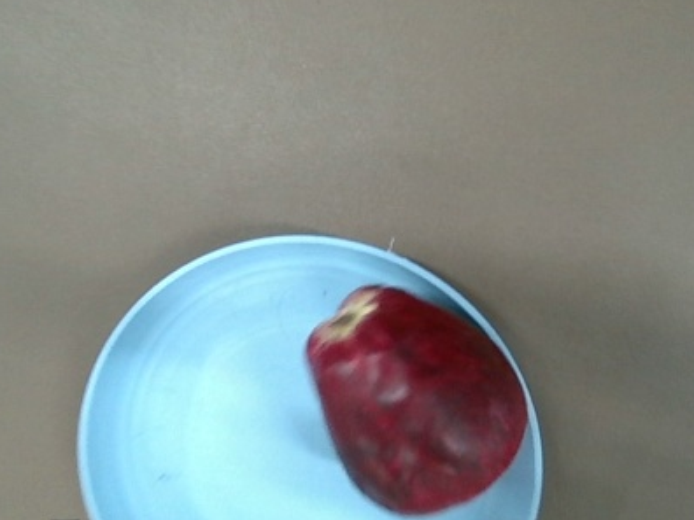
The spot at pixel (474, 436) closer than 10 centimetres to the lens? (yes/no) no
Depth to the spot at pixel (519, 34), please. Write numbers in words. twenty-nine centimetres
In this picture, how far from the camera is the spot at pixel (538, 459)? Write numbers in words. twenty-eight centimetres
Could you estimate how far the spot at pixel (284, 41) is from the camera? Write numbers in words. twenty-nine centimetres
i need the depth for the spot at pixel (113, 391)
Write numbers in words. thirty centimetres
